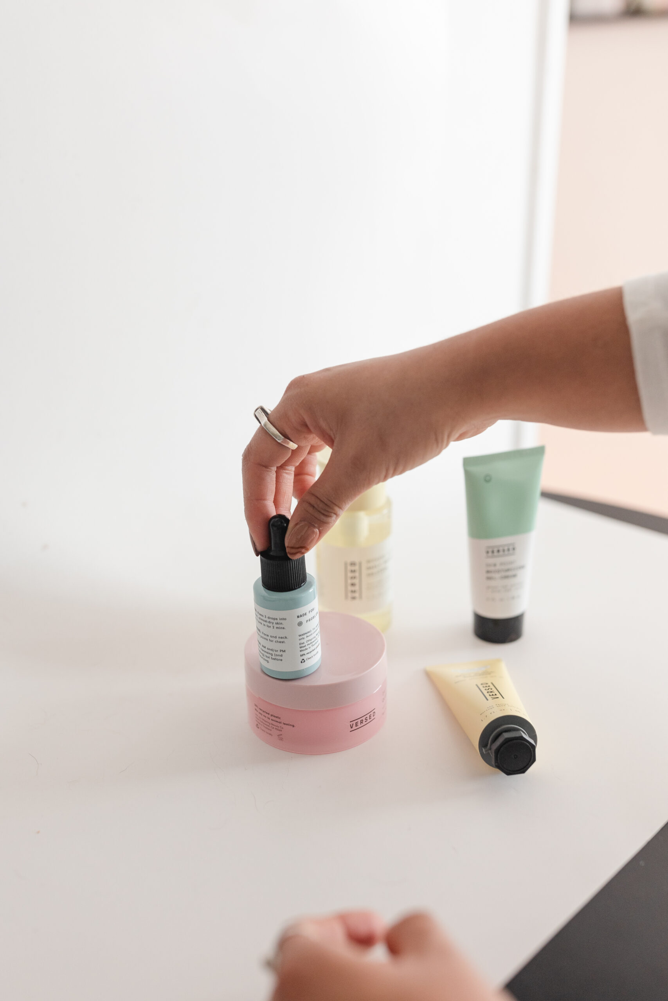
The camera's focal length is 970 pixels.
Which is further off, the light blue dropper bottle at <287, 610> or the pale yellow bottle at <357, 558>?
The pale yellow bottle
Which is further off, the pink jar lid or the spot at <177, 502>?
The spot at <177, 502>
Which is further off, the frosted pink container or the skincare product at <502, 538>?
The skincare product
